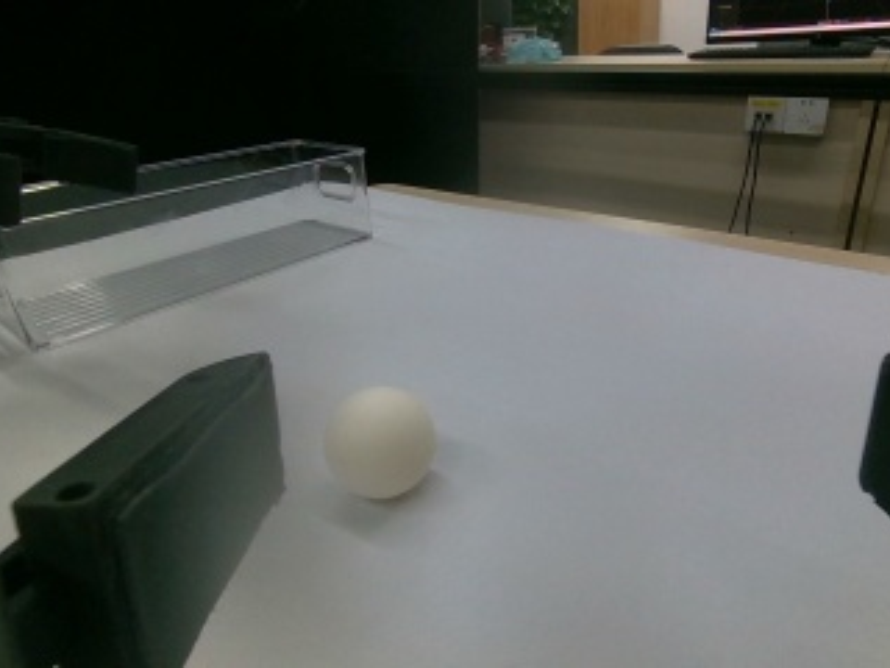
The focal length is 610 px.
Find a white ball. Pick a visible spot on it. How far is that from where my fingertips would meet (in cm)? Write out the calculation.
Where the fingertips would meet: pixel (561, 369), depth ≈ 11.2 cm
White ball: pixel (382, 438), depth ≈ 20.6 cm
Forward = object depth − fingertip depth = 20.6 − 11.2 = 9.4 cm
Right of the fingertips ≈ -5.4 cm
Down from the fingertips ≈ 2.9 cm
Total distance = √(forward² + right² + down²) = √(9.4² + (-5.4)² + 2.9²) = 11.2 cm
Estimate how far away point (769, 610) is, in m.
0.175
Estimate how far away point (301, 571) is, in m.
0.195
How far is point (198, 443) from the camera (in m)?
0.068
